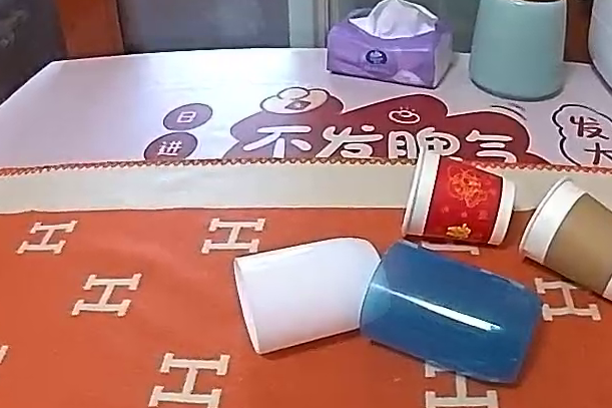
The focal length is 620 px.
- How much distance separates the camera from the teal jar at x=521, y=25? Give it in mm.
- About 628 mm
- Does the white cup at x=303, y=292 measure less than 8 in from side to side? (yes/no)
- Yes
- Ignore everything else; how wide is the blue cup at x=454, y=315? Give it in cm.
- About 7 cm
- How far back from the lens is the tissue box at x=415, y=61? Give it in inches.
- About 27 in
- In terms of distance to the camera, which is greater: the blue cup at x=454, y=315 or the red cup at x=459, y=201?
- The red cup
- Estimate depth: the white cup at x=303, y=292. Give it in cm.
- About 38 cm
